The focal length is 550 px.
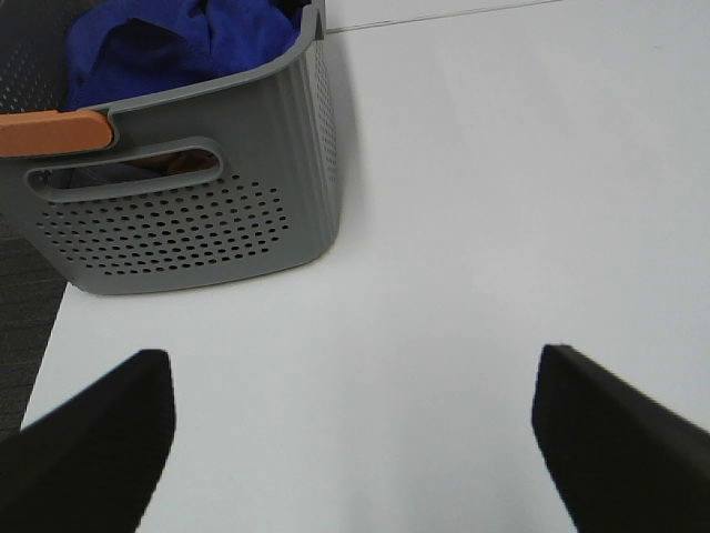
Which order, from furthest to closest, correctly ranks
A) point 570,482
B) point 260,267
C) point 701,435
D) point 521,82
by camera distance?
point 521,82 → point 260,267 → point 570,482 → point 701,435

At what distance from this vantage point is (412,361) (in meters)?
0.40

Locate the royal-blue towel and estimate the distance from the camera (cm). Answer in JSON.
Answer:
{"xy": [168, 44], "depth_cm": 47.7}

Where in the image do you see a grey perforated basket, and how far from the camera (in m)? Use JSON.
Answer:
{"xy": [188, 211], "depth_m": 0.378}

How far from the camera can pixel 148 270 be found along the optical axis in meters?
0.43

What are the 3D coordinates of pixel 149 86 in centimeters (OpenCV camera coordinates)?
(-18.6, -14.3, 50.4)

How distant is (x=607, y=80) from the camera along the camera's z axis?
0.58 m

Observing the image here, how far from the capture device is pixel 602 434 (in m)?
0.09

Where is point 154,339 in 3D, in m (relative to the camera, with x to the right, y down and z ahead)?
(-0.155, 0.076, 0.431)

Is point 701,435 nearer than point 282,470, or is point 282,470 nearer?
point 701,435

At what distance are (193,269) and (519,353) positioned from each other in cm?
25.3

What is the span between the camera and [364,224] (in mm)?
484

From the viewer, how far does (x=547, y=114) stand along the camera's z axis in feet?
1.81

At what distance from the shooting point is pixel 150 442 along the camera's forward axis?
0.351ft

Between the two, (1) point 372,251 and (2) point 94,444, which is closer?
(2) point 94,444

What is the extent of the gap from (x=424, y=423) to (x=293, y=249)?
16.5cm

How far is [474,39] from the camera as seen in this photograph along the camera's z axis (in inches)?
25.67

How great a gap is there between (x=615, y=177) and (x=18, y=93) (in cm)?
51.5

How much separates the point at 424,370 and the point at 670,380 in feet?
0.53
